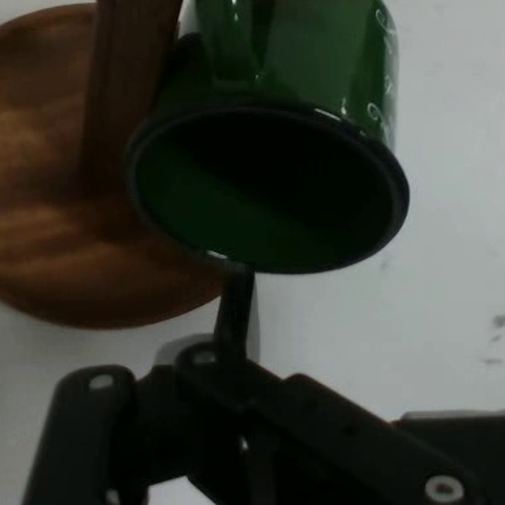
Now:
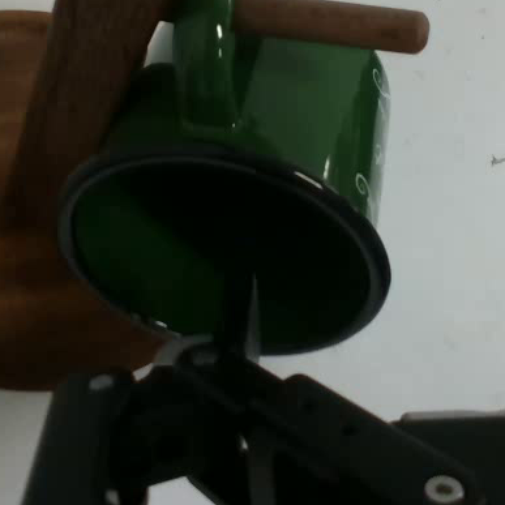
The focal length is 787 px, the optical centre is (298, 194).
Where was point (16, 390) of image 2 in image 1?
[113, 329]
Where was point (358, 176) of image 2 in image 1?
[370, 105]
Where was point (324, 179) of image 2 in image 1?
[341, 112]
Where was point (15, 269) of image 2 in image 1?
[96, 228]
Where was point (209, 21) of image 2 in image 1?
out of view
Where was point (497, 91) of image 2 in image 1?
out of view
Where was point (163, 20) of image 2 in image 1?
out of view
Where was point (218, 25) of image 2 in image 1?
out of view
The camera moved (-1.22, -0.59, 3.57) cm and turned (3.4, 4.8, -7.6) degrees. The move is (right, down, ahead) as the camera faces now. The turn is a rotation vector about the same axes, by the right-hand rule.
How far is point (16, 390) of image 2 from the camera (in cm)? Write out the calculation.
In image 1: (113, 329)
Lens distortion: small
Without the rotation = (113, 329) rotated by (-3.4, -4.8, 7.6) degrees = (19, 350)
Parallax in y = 350 - 390 = -40 px
Pixels from centre = 350 - 194 = 156 px
Depth = (focal length * move down - pixels from centre * move ahead) / parallax = (787 * (-0.59) - 156 * 3.57) / (-40) = (-464.33 - 556.92) / (-40) = -1021.25 / (-40) = 25.5 cm
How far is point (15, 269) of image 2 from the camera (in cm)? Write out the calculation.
In image 1: (96, 228)
Lens distortion: small
Without the rotation = (96, 228) rotated by (-3.4, -4.8, 7.6) degrees = (17, 244)
Parallax in y = 244 - 269 = -25 px
Pixels from centre = 244 - 194 = 50 px
Depth = (focal length * move down - pixels from centre * move ahead) / parallax = (787 * (-0.59) - 50 * 3.57) / (-25) = (-464.33 - 178.5) / (-25) = -642.83 / (-25) = 25.7 cm
